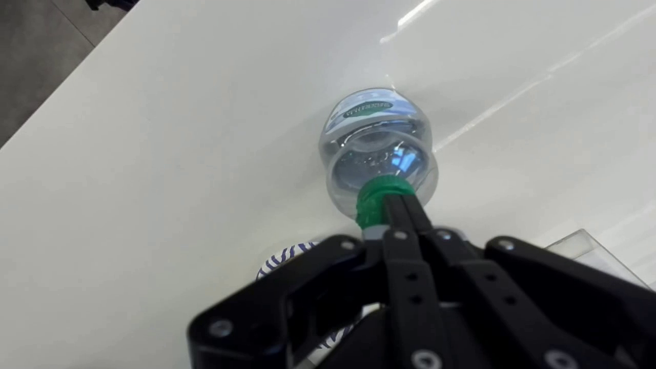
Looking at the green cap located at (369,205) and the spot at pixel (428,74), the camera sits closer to the green cap located at (369,205).
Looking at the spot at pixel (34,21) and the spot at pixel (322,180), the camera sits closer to the spot at pixel (322,180).
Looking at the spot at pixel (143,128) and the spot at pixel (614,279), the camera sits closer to the spot at pixel (614,279).
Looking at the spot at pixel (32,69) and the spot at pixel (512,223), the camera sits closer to the spot at pixel (512,223).
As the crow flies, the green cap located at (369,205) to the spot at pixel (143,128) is 313 millimetres.
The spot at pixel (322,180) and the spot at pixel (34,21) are 1339 millimetres apart.
